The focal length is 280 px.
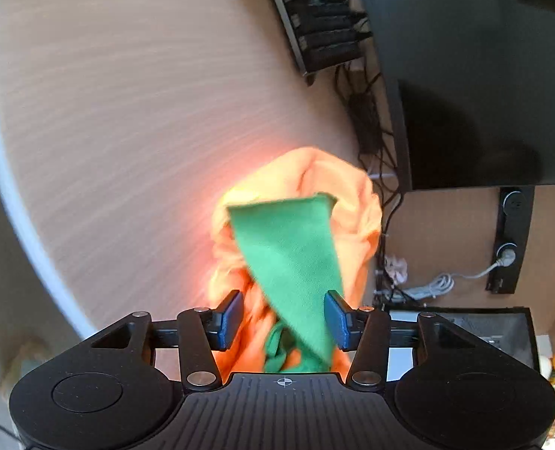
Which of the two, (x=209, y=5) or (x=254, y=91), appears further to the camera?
(x=254, y=91)

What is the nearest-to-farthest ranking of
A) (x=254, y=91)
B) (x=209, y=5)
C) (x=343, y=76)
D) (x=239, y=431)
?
(x=239, y=431), (x=209, y=5), (x=254, y=91), (x=343, y=76)

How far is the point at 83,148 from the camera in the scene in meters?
0.095

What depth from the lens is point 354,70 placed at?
402mm

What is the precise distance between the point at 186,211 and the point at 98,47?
0.103 meters

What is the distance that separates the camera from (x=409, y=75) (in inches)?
10.03

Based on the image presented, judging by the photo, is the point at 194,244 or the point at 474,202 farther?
the point at 474,202

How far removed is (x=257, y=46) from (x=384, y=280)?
1.900 ft

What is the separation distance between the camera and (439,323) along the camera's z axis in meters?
0.080

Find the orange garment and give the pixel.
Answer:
(342, 215)

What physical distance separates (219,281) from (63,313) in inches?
3.76

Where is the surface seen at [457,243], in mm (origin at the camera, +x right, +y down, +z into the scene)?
(399, 42, 524)

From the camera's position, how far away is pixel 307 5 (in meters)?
0.214

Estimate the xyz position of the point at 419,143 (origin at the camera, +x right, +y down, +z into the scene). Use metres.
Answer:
(0.170, -0.098, 0.292)

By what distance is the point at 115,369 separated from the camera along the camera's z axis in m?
0.056

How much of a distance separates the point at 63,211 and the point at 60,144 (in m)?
0.028

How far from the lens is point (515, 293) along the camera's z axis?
49.2 centimetres

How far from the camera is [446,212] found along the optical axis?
504 millimetres
